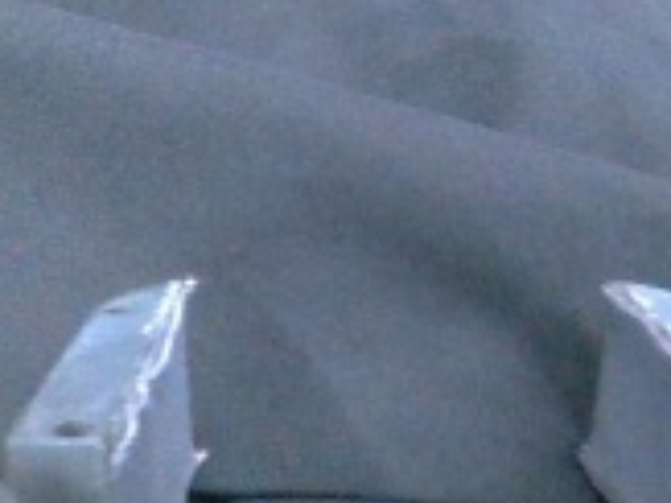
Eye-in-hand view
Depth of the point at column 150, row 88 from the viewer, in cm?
16.2 cm or so.

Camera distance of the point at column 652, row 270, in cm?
Its depth is about 13.4 cm.

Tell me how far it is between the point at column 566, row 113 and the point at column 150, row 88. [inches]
It comes to 3.0 in.

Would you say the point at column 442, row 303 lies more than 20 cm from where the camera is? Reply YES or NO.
NO.

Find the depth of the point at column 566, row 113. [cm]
Looks like 16.8 cm.

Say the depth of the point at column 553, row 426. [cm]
Close to 12.1 cm.

